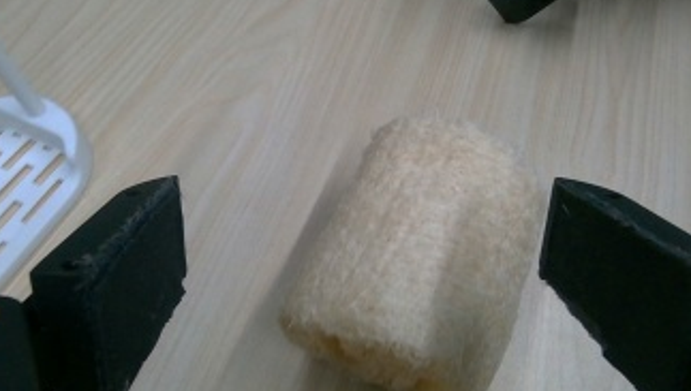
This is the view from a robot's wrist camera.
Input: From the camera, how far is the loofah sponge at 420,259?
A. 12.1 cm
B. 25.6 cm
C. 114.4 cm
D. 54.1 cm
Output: A
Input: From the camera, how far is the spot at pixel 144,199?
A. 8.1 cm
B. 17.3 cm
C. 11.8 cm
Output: A
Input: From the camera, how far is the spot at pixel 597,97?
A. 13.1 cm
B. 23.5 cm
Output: B
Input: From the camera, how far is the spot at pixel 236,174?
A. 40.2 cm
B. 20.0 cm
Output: B
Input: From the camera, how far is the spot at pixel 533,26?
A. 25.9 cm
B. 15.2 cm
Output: A
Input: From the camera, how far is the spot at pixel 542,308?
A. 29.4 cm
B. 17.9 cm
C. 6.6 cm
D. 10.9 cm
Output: B
